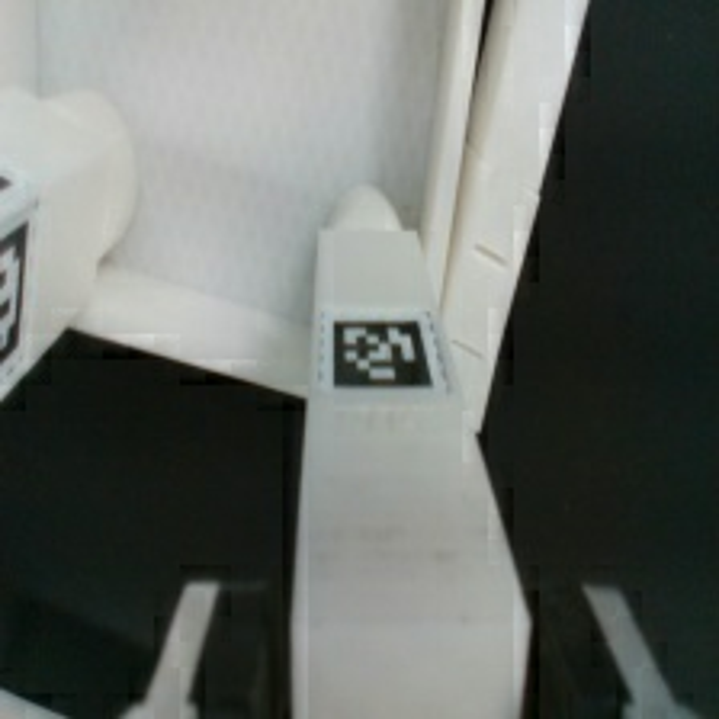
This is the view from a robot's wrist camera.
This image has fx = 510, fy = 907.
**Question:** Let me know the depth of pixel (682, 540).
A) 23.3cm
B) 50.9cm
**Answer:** A)

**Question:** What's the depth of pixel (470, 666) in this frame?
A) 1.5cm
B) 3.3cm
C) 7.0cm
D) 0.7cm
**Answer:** C)

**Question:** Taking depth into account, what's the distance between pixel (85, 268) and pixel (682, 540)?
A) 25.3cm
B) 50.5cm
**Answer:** A)

